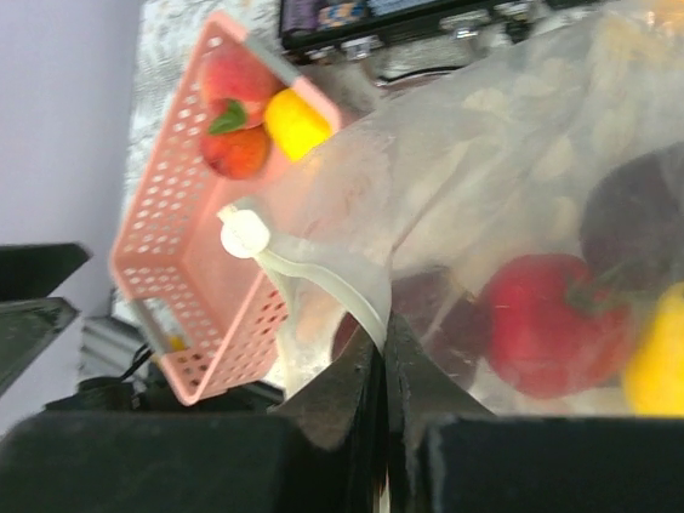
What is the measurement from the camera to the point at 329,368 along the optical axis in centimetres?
10.4

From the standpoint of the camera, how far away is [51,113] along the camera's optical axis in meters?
0.75

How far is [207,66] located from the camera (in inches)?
18.48

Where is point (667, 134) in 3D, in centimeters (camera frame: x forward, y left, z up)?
(23.9, -15.7, 5.9)

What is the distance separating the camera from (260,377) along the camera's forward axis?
1.724 feet

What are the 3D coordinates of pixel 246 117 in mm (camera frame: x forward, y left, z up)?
(480, 84, 125)

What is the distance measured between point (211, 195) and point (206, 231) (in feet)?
0.13

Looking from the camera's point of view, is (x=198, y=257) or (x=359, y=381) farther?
(x=198, y=257)

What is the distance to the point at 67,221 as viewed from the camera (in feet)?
2.58

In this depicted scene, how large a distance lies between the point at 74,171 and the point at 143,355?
30.4cm

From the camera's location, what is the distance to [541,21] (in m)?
0.34

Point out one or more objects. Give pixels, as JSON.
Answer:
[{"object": "zipper strip", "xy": [318, 273]}, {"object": "dark purple fruit", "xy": [665, 205]}, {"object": "red tomato", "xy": [548, 323]}]

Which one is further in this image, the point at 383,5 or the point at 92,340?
the point at 92,340

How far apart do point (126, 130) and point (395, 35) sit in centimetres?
53.4

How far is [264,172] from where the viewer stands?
539mm

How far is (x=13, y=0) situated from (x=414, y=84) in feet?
1.91

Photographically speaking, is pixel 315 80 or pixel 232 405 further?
pixel 232 405

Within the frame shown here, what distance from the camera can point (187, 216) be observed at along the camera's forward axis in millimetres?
600
